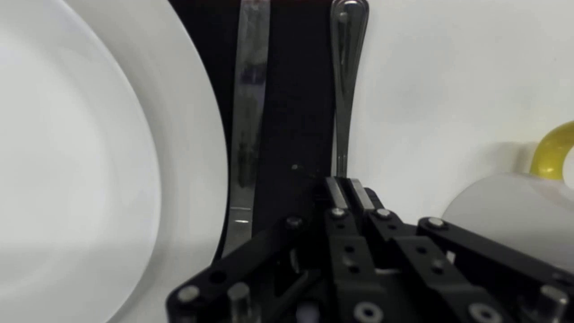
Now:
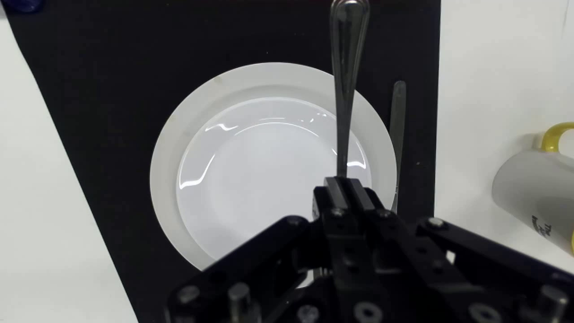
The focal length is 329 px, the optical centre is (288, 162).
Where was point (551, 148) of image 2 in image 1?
[550, 171]
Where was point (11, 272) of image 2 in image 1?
out of view
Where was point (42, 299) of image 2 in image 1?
out of view
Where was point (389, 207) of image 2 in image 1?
[214, 249]
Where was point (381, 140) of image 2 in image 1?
[191, 91]
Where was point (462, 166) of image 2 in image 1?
[381, 187]
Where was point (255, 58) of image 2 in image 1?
out of view
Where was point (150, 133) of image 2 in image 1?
out of view
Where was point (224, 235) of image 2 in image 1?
out of view
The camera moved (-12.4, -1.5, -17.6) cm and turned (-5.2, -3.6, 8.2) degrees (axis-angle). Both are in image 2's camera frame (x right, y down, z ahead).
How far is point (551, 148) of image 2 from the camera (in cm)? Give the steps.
Same point in image 1: (550, 171)
Lens distortion: small
With the camera's turn undone = (550, 171) rotated by (5.2, 3.6, -8.2) degrees = (584, 99)
Shift in y = 99 - 148 = -49 px
Pixels from centre = 99 - 162 = -63 px
Depth = (focal length · move down - pixels from centre · move ahead) / shift = (329 · (-1.5) - (-63) · (-17.6)) / (-49) = (-493.5 - 1108.8) / (-49) = -1602.3 / (-49) = 32.7 cm
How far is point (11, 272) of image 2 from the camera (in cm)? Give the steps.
Same point in image 1: out of view, so can't triangulate
Depth by eye ≈ 36.9 cm
